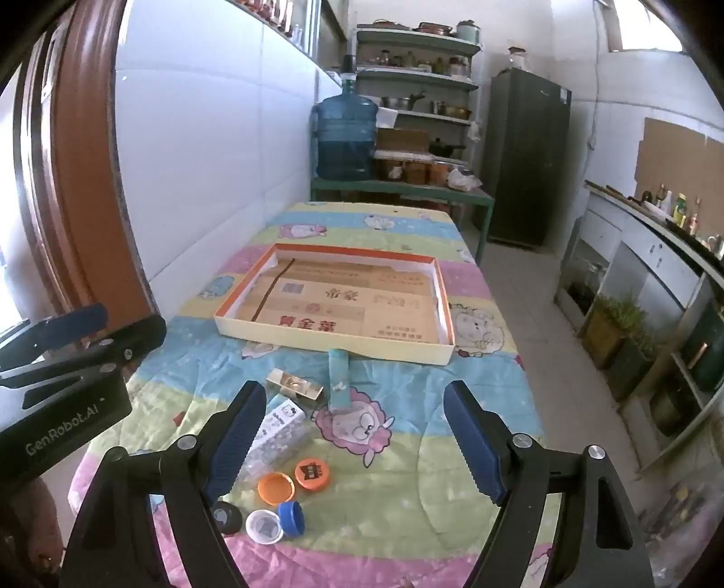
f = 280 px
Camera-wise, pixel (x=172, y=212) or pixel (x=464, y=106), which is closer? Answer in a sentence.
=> Pixel (x=172, y=212) sits closer.
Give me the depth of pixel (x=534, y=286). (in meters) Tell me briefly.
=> Looks like 1.52 m.
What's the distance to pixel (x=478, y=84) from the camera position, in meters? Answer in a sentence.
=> It's roughly 1.48 m from the lens.
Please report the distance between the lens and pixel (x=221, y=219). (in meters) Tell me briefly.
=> Looks like 0.48 m.
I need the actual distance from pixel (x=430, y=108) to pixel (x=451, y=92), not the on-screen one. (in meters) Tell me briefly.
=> Looks like 0.27 m.
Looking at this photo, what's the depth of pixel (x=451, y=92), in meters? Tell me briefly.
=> About 1.75 m.
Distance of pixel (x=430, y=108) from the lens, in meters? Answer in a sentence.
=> It's roughly 1.83 m from the lens.
